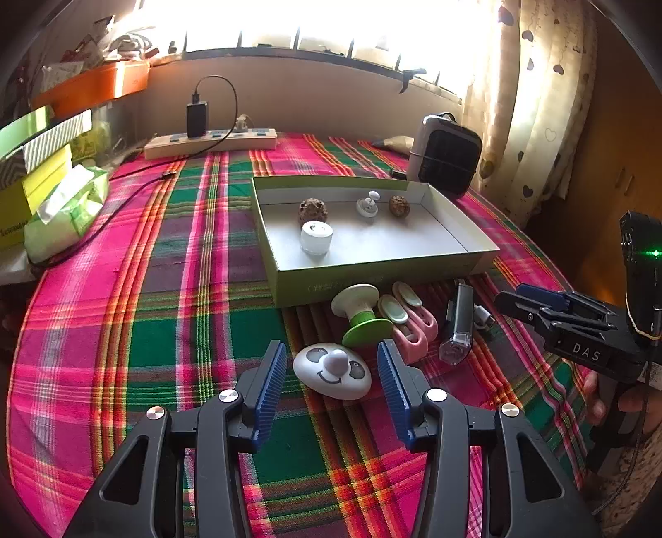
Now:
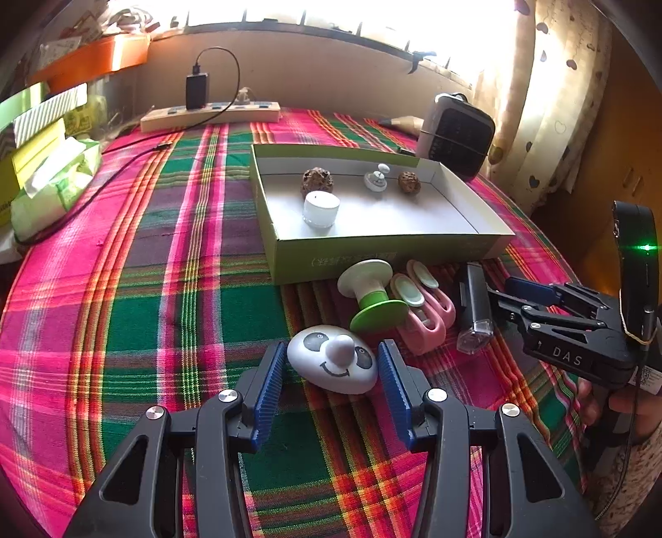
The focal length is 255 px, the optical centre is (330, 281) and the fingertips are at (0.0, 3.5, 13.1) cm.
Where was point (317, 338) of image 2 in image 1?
[318, 352]
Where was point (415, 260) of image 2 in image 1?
[401, 282]
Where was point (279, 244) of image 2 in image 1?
[280, 274]
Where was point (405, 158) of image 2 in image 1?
[395, 182]
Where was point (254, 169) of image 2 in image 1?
[254, 201]
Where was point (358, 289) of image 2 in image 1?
[348, 310]
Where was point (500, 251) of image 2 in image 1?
[486, 266]
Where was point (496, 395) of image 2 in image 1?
[481, 400]
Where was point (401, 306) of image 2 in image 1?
[386, 324]
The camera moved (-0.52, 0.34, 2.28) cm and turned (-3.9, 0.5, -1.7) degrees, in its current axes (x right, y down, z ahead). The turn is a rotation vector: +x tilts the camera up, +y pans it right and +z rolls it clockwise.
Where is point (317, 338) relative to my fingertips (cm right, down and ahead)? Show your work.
Match in image 1: (318, 352)
Lens distortion: small
With the camera's turn undone = (318, 352) rotated by (3.9, -0.5, 1.7) degrees = (314, 333)
Parallax in y = 333 - 338 = -5 px, too small to triangulate
Depth by eye: about 11.6 cm
Right of the camera = (x - centre x) * depth / focal length = (317 - 330) * 11.6 / 255 = -0.6 cm
Down from the camera = (y - centre y) * depth / focal length = (338 - 281) * 11.6 / 255 = 2.6 cm
Offset = (right, down, depth) - fingertips = (-0.6, 2.6, 11.6) - (0.0, 3.5, 13.1) = (-0.6, -0.9, -1.5) cm
Between the fingers? maybe
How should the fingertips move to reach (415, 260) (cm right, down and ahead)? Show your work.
Match in image 1: (401, 282)
Lens distortion: too large to triangulate
Depth by eye: about 16.4 cm
Right of the camera: about 5.7 cm
Down from the camera: about -1.4 cm
Offset = (right, down, depth) - fingertips = (5.7, -1.4, 16.4) - (0.0, 3.5, 13.1) = (5.7, -4.9, 3.3) cm
Between the fingers? no
